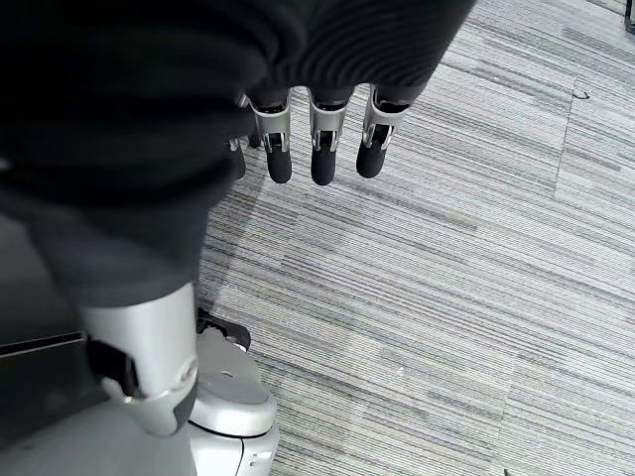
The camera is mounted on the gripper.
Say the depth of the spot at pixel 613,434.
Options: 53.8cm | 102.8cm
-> 53.8cm
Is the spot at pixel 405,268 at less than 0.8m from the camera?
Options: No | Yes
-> Yes
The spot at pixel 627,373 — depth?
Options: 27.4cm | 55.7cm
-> 55.7cm
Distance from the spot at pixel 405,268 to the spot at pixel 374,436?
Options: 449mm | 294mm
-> 294mm
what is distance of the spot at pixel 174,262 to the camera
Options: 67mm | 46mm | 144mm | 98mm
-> 67mm
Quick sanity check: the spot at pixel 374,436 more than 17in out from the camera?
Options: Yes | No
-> Yes
